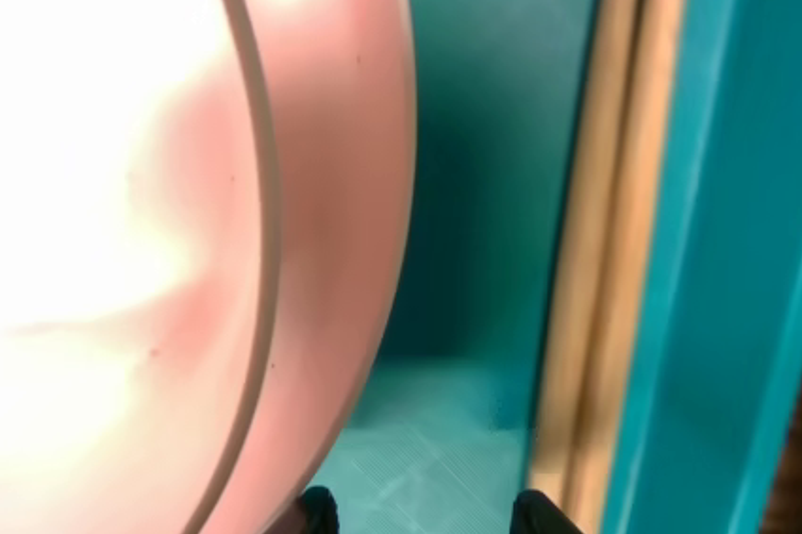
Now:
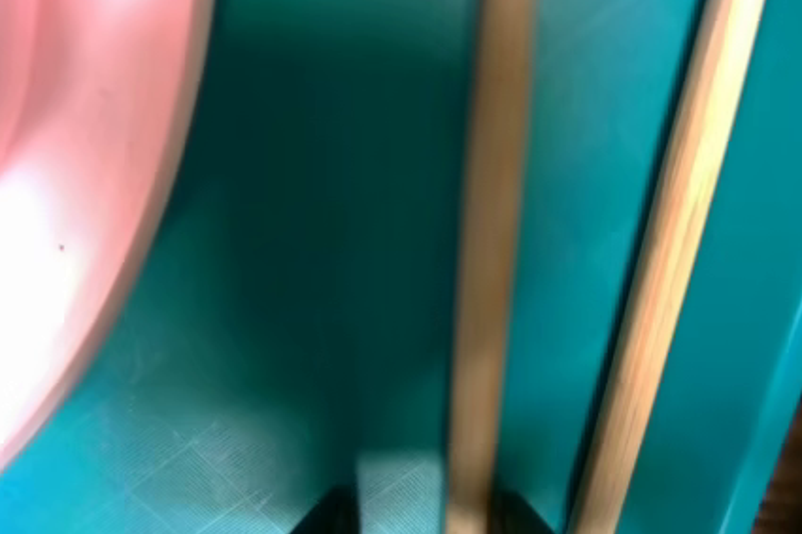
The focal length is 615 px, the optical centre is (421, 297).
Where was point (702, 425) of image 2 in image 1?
[707, 465]
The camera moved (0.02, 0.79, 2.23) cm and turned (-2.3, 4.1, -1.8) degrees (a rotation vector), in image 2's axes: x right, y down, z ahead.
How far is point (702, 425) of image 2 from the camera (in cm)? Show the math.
In image 1: (707, 465)
Lens distortion: small
Corrected for the turn = (707, 465) rotated by (2.3, -4.1, 1.8) degrees = (648, 442)
Parallax in x = 648 − 702 = -54 px
Pixels from centre = 648 − 421 = 227 px
Depth = (focal length × move right − pixels from centre × move ahead) / parallax = (615 × 0.02 − 227 × 2.23) / (-54) = (12.3 − 506.21) / (-54) = -493.91 / (-54) = 9.1 cm
